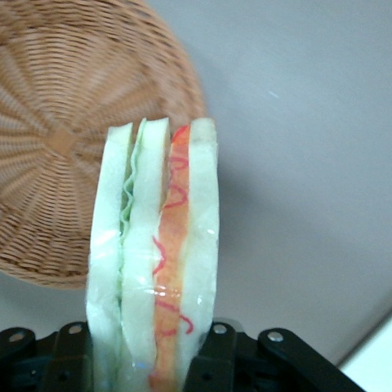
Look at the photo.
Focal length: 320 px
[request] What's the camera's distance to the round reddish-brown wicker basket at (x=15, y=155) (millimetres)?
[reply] About 335 mm.
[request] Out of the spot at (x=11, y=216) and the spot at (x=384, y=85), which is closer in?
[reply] The spot at (x=384, y=85).
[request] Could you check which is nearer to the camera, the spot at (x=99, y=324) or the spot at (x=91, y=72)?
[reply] The spot at (x=99, y=324).
